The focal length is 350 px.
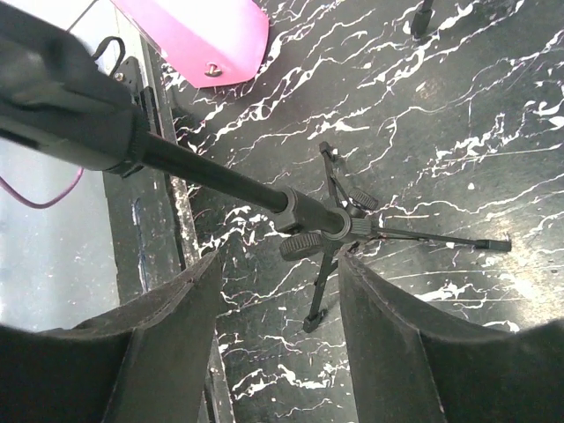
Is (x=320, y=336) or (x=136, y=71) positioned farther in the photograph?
(x=136, y=71)

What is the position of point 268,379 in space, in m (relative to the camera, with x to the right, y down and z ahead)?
(-0.014, 0.162, 0.340)

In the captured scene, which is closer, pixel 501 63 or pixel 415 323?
pixel 415 323

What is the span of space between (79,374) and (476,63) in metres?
0.342

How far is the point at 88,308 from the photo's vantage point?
0.507m

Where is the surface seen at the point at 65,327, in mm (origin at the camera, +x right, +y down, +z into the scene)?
(-336, 174, 529)

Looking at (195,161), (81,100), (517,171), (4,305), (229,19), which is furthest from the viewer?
(4,305)

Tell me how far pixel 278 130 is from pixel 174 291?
0.307m

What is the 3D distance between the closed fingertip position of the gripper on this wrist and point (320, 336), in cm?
19.8

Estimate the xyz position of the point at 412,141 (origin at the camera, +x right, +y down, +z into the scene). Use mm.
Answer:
(116, -65, 306)

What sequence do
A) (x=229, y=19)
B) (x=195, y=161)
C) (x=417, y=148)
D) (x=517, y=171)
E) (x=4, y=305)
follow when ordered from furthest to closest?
(x=4, y=305)
(x=229, y=19)
(x=417, y=148)
(x=517, y=171)
(x=195, y=161)

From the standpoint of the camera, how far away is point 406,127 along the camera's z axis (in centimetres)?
31.1

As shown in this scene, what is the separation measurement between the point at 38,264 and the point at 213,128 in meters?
0.434

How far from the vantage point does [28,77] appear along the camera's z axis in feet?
0.198

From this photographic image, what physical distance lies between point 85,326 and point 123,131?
0.152 ft

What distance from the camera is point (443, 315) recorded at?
82 millimetres

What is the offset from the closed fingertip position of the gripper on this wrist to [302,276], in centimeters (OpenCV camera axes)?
(2.1, 4.0, 19.0)

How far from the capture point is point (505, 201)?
26.2 cm

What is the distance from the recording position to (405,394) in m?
0.068

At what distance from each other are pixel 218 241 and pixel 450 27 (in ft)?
1.033

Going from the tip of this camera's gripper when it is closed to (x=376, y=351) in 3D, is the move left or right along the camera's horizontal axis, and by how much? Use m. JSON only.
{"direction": "right", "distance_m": 0.026}

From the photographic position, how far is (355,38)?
13.88 inches

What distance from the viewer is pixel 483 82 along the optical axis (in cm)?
28.4

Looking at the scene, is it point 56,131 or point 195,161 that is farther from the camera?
point 195,161

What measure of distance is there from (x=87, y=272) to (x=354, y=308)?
1.716ft

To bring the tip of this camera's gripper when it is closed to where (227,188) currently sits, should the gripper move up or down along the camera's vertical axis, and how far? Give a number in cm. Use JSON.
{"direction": "up", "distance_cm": 3.0}

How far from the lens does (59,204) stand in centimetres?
60.2
